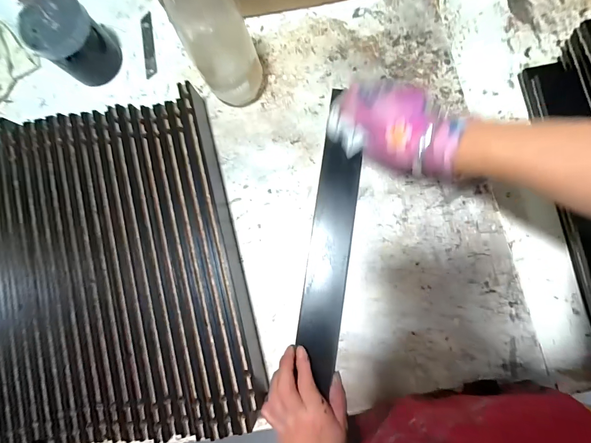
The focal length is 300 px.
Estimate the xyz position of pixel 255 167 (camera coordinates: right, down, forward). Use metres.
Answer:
(-0.053, -0.074, 0.410)

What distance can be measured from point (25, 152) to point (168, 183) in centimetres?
19.2

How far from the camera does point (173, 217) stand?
1.185 feet

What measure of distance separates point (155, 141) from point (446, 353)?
44.1 cm

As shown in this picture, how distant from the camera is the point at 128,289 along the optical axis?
35.5 cm

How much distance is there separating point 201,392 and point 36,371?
0.20 metres

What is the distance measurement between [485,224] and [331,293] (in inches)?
8.42

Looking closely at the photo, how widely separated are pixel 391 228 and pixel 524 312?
0.19 m

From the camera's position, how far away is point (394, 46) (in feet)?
1.35

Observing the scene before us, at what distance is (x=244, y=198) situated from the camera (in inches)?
16.02

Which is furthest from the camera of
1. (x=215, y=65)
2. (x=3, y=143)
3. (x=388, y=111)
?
(x=3, y=143)

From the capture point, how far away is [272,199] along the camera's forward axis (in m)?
0.40

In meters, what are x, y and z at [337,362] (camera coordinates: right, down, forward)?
(0.053, 0.175, 0.367)

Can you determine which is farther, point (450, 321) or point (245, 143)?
point (245, 143)

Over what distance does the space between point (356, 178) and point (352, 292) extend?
5.80 inches

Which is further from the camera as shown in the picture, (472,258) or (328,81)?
(328,81)

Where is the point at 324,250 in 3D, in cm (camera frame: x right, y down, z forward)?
(3.7, 3.6, 37.1)

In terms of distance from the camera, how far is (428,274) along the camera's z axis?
0.37 metres

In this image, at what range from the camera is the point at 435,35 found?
0.41 meters

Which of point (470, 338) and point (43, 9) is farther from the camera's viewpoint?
point (43, 9)

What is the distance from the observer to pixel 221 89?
0.38 meters

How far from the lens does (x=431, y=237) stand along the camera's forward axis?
37.2cm

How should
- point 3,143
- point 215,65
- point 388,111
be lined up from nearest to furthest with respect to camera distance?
point 388,111 → point 215,65 → point 3,143
